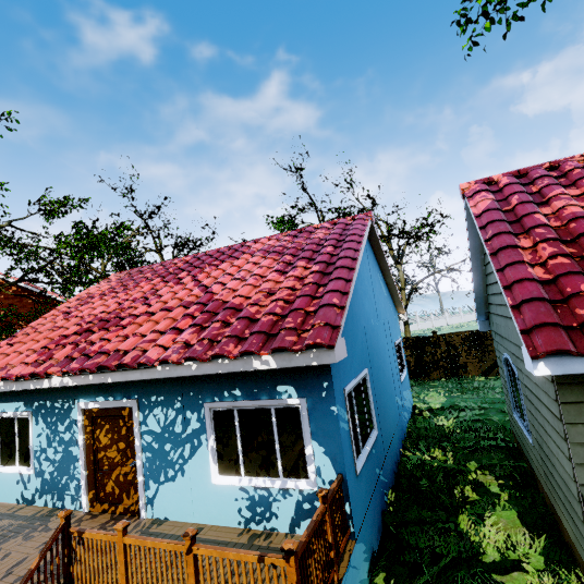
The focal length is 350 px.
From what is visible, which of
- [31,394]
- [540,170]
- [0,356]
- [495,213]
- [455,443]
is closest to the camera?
[495,213]

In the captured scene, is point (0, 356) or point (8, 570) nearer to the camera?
point (8, 570)

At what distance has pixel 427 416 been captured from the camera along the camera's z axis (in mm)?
13187

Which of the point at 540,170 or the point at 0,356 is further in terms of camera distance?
the point at 0,356

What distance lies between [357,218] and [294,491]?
693 centimetres

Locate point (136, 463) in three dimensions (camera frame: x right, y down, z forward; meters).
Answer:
(-3.06, 3.37, 7.11)

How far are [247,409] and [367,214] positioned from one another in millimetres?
6636

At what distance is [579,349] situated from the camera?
4.12 m

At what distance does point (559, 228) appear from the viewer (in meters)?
5.69

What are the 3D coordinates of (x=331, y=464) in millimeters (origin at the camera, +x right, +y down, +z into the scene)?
(622, 2683, 5585)

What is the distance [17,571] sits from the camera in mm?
5909

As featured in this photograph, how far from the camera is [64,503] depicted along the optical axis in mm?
7934

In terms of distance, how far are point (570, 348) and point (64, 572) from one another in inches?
283

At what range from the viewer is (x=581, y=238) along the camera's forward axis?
17.3 feet

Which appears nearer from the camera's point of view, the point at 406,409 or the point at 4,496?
the point at 4,496

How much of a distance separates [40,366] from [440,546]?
8.51 metres

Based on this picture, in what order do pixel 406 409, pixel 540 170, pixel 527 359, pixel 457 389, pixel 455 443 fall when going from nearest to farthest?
pixel 527 359, pixel 540 170, pixel 455 443, pixel 406 409, pixel 457 389

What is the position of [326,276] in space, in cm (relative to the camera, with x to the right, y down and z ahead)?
(71, -34, 717)

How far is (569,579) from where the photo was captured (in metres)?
5.01

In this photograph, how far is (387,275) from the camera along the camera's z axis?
12683 mm

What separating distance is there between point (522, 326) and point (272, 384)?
12.5ft

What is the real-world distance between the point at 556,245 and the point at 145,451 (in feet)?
26.8

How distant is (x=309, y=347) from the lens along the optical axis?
5.33 m
